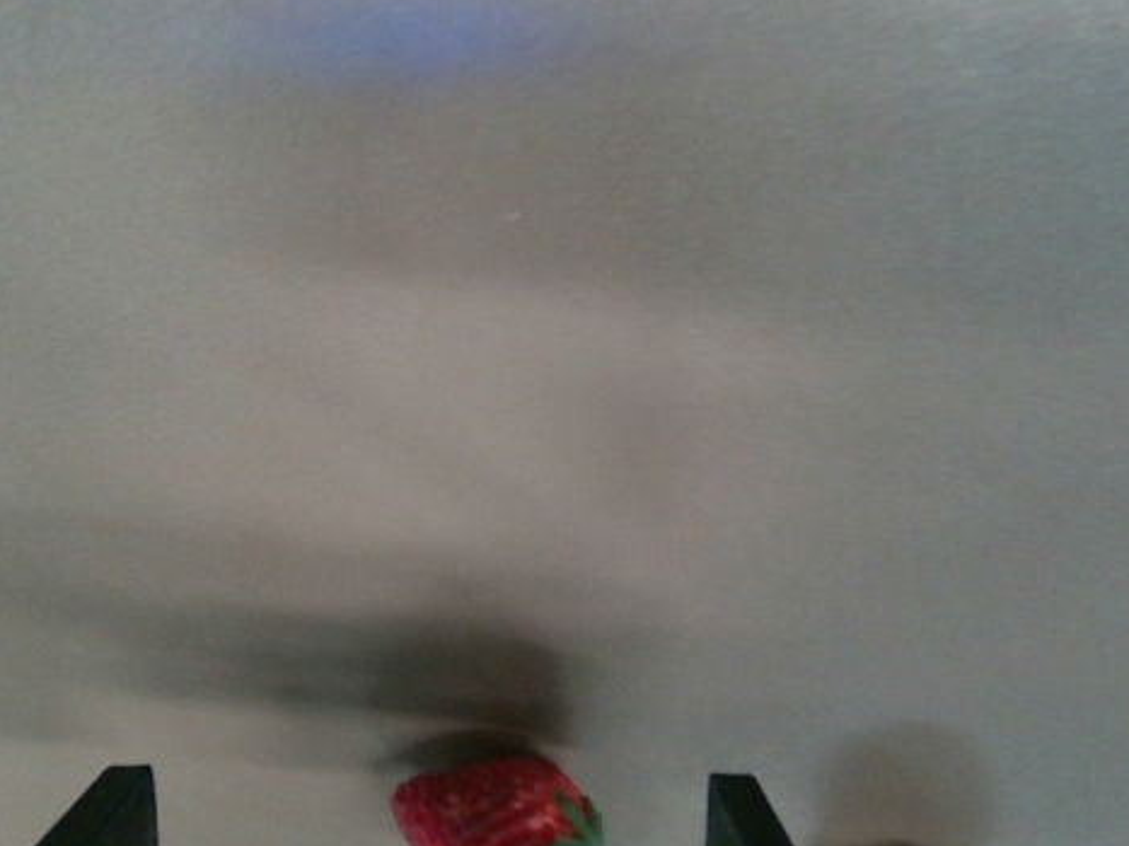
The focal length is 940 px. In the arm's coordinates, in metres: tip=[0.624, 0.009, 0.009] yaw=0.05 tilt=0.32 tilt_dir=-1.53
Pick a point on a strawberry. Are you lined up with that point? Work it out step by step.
Strawberry: at (499, 830)
Where the gripper would land: (442, 756)
Gap right in the picture ~ 0.011 m
Gap up in the picture ~ -0.005 m
Picture right, in the arm's axes = (cos(yaw), sin(yaw)) = (cos(0.05), sin(0.05)) = (0.999, 0.050)
Picture up, in the arm's axes = (-sin(yaw), cos(yaw)) = (-0.050, 0.999)
Move = gap right * picture right + gap up * picture up = 0.011 * (0.999, 0.050) + (-0.005) * (-0.050, 0.999) = (0.011, -0.004) m
Goal = tip + move = (0.624, 0.009) + (0.011, -0.004) = (0.635, 0.005) m
Distance to move = sqrt(0.011**2 + (-0.004)**2) = 0.012 m
Lined up (within 0.02 m)? 0.012 < 0.02, so yes
